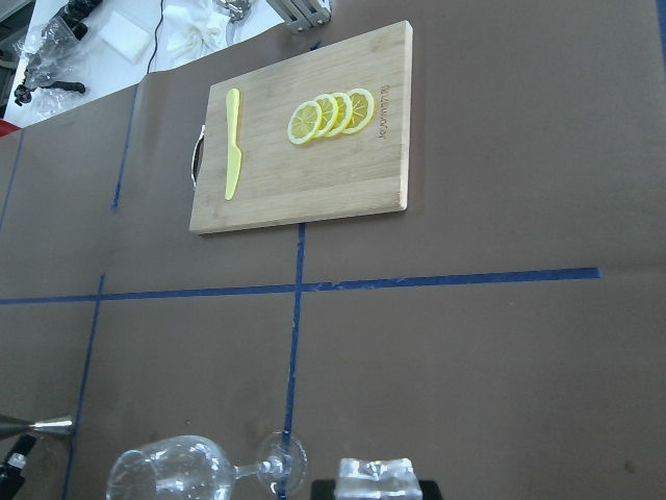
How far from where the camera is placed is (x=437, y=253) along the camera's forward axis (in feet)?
1.656

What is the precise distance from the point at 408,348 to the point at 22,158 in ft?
3.295

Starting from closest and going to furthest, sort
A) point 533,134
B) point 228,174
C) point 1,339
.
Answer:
1. point 533,134
2. point 228,174
3. point 1,339

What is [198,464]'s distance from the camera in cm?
40.5

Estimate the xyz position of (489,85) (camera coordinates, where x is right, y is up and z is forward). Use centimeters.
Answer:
(16.9, 17.6, 52.2)

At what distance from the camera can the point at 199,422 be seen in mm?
615

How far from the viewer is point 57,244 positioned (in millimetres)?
900

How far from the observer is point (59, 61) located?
124.1 cm

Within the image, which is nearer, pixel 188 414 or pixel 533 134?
pixel 533 134

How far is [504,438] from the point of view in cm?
42.9

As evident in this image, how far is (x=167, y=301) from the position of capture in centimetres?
70.3

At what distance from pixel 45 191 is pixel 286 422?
2.467ft

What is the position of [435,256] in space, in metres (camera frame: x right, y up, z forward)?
(0.106, -0.009, 0.505)

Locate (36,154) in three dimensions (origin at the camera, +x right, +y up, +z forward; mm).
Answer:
(-641, 202, 1035)

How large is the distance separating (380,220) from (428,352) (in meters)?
0.158

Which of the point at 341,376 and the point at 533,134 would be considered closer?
the point at 533,134

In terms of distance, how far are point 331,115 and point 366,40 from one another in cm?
11.0

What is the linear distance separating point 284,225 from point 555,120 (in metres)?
0.334

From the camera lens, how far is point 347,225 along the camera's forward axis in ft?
1.880

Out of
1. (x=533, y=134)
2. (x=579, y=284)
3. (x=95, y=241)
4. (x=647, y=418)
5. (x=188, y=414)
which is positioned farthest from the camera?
(x=95, y=241)

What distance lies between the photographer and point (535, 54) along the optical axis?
0.504 metres

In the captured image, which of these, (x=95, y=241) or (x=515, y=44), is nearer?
(x=515, y=44)

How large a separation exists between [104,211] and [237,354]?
1.371 feet
